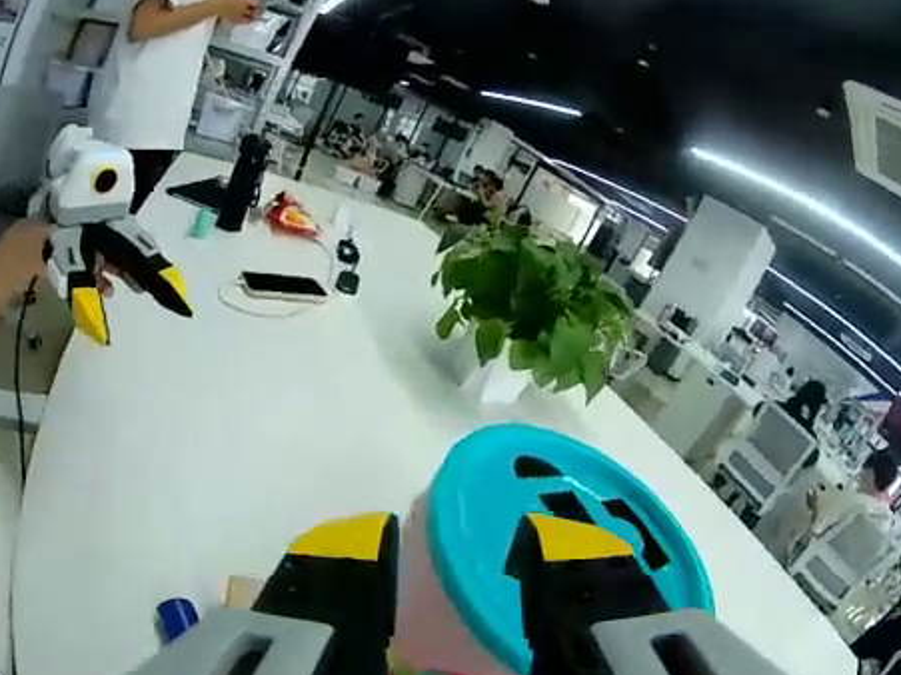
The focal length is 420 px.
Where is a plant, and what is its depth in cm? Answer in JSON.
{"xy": [532, 290], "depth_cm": 60.0}
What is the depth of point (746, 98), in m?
2.15
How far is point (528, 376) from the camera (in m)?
0.74
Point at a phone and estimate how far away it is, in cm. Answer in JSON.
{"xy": [260, 284], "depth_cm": 69.0}
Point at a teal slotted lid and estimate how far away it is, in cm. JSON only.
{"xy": [510, 470], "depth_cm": 23.7}
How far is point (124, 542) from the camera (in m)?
0.23
